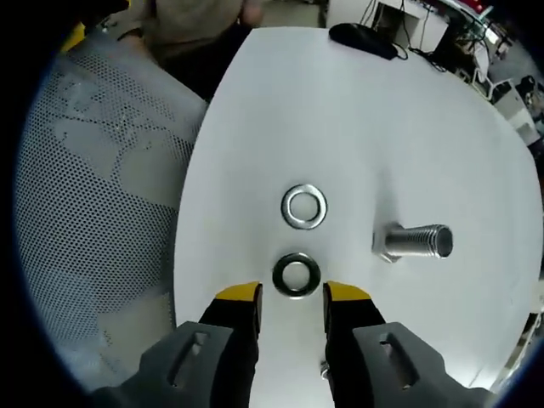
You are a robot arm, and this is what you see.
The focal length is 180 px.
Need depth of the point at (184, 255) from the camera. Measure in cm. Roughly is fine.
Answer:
approximately 14 cm
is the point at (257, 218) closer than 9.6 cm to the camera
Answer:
no
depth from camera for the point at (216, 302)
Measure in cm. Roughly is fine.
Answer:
approximately 8 cm
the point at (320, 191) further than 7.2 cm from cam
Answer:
yes
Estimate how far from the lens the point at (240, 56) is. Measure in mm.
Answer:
approximately 187 mm
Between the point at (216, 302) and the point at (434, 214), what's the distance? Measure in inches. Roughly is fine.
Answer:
approximately 8 in
